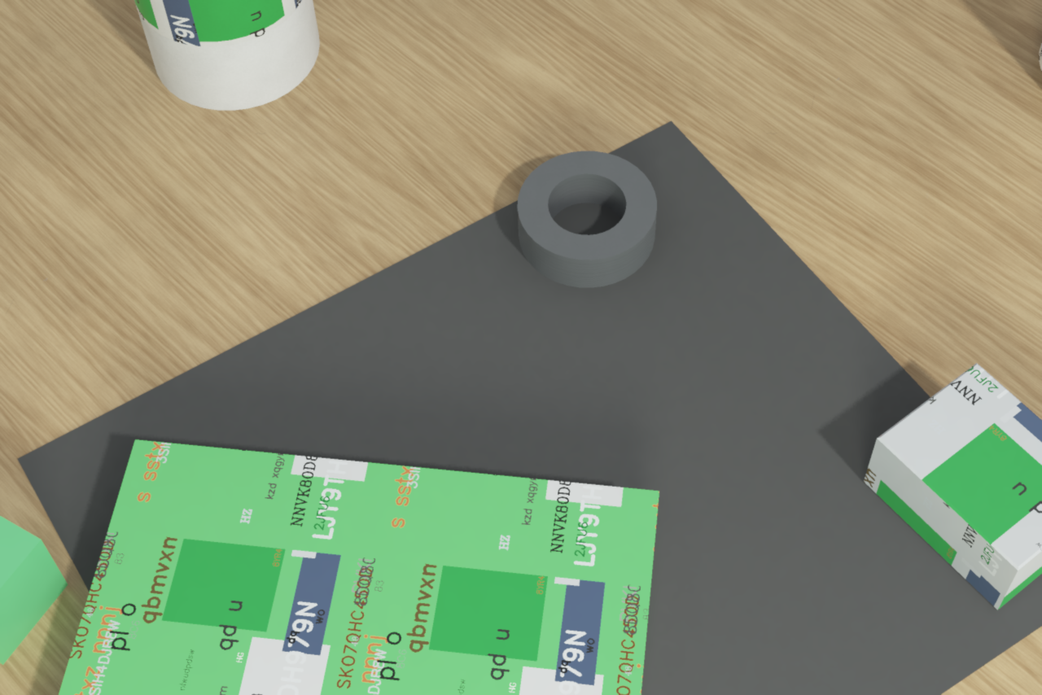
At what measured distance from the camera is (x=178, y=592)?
55.5cm

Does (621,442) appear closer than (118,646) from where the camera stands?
No

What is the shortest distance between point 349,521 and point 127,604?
0.264 feet

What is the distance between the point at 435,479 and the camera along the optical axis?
578 mm

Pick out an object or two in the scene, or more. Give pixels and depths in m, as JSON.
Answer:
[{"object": "box", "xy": [969, 482], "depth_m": 0.568}]

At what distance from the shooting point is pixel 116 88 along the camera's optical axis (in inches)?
28.76

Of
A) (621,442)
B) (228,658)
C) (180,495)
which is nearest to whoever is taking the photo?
(228,658)

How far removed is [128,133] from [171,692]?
0.282 meters

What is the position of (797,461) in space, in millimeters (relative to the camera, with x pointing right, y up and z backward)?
(105, -43, -612)

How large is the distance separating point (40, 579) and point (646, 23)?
1.205 ft

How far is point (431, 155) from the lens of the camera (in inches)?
27.69

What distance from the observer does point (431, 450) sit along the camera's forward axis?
0.619 metres

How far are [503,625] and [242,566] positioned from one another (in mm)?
93

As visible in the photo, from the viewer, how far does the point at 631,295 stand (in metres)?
0.657

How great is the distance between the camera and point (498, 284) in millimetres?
662

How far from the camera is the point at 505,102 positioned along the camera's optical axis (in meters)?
0.719

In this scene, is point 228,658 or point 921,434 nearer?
point 228,658

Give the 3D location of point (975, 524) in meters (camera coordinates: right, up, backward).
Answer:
(0.157, -0.061, -0.558)
